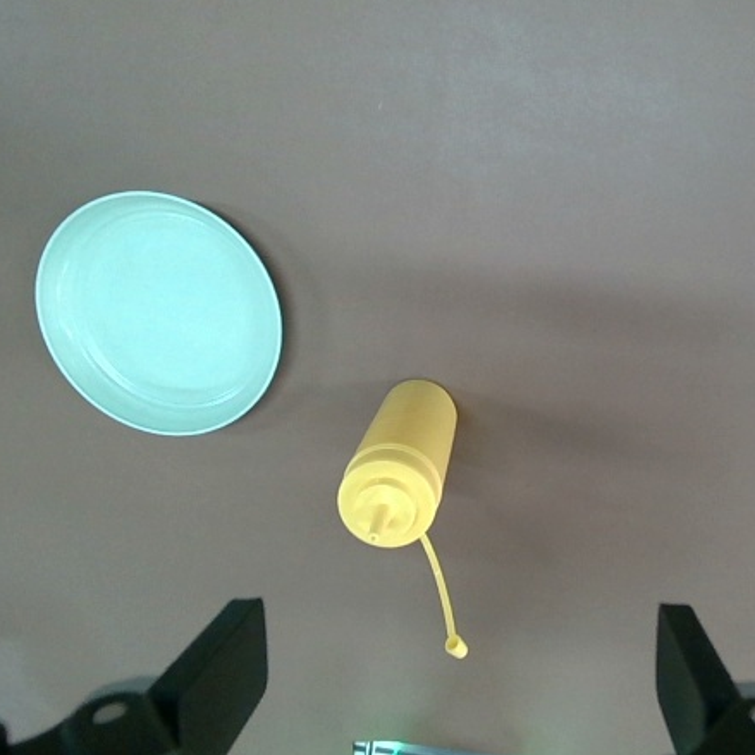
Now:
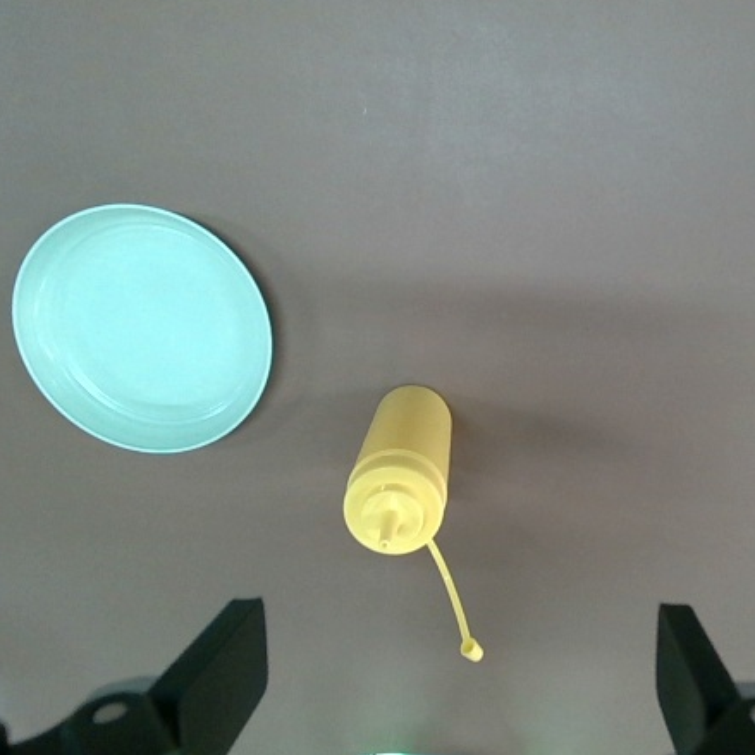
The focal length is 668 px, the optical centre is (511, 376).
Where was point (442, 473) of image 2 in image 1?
[439, 469]
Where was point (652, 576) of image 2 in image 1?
[654, 576]
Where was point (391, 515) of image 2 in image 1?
[382, 508]
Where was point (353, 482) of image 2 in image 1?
[348, 474]
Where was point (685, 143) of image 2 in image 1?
[701, 145]
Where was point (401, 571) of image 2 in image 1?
[400, 561]
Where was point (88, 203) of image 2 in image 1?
[110, 189]
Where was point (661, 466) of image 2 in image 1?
[665, 471]
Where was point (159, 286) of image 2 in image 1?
[175, 272]
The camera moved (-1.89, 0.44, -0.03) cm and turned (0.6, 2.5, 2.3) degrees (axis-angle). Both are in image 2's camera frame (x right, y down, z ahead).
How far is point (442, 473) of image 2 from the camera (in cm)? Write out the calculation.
Same point in image 1: (439, 469)
Lens distortion: small
Corrected for the turn = (439, 469) rotated by (-0.6, -2.5, -2.3) degrees = (413, 480)
Shift in x = 413 - 442 = -29 px
Pixels from centre = 413 - 511 = -98 px
Depth = (focal length · move right - pixels from centre · move ahead) / shift = (668 · (-1.89) - (-98) · (-0.03)) / (-29) = (-1262.52 - 2.94) / (-29) = -1265.46 / (-29) = 43.6 cm
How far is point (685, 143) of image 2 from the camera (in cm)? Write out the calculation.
Same point in image 1: (701, 145)
Lens distortion: small
Corrected for the turn = (701, 145) rotated by (-0.6, -2.5, -2.3) degrees = (660, 149)
Shift in x = 660 - 685 = -25 px
Pixels from centre = 660 - 511 = 149 px
Depth = (focal length · move right - pixels from centre · move ahead) / shift = (668 · (-1.89) - 149 · (-0.03)) / (-25) = (-1262.52 - (-4.47)) / (-25) = -1258.05 / (-25) = 50.3 cm
